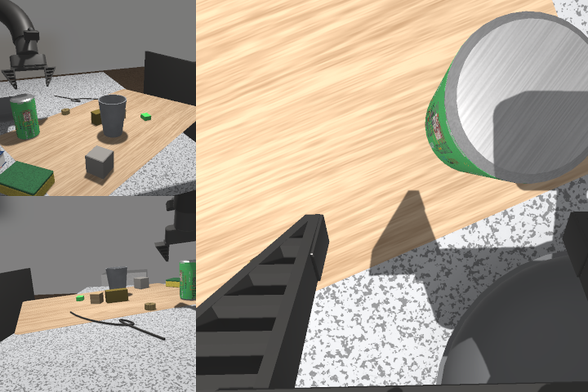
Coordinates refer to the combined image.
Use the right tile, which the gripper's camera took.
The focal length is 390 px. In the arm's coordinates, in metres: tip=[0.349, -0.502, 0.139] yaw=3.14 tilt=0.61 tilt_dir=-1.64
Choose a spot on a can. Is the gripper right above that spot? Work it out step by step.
Can: pixel (520, 101)
Spot straight below the gripper: (423, 193)
Error right in the picture ≈ 0.029 m
Error up in the picture ≈ 0.046 m
Picture right, in the arm's axes = (cos(yaw), sin(yaw)) = (cos(3.14), sin(3.14)) = (-1.000, 0.002)
Picture up, in the arm's axes = (-sin(yaw), cos(yaw)) = (-0.002, -1.000)
Move = error right * picture right + error up * picture up = 0.029 * (-1.000, 0.002) + 0.046 * (-0.002, -1.000) = (-0.029, -0.046) m
New position = tip + move = (0.349, -0.502) + (-0.029, -0.046) = (0.320, -0.548) m
Length of the move = sqrt((-0.029)^2 + (-0.046)^2) = 0.054 m
Lined up (within 0.02 m)? 0.054 >= 0.02, so no
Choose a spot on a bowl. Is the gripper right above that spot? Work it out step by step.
Bowl: pixel (527, 331)
Spot straight below the gripper: (423, 193)
Error right in the picture ≈ 0.074 m
Error up in the picture ≈ -0.100 m
Picture right, in the arm's axes = (cos(yaw), sin(yaw)) = (cos(3.14), sin(3.14)) = (-1.000, 0.002)
Picture up, in the arm's axes = (-sin(yaw), cos(yaw)) = (-0.002, -1.000)
Move = error right * picture right + error up * picture up = 0.074 * (-1.000, 0.002) + (-0.100) * (-0.002, -1.000) = (-0.074, 0.100) m
New position = tip + move = (0.349, -0.502) + (-0.074, 0.100) = (0.275, -0.402) m
Length of the move = sqrt((-0.074)^2 + 0.100^2) = 0.124 m
Lined up (within 0.02 m)? 0.124 >= 0.02, so no
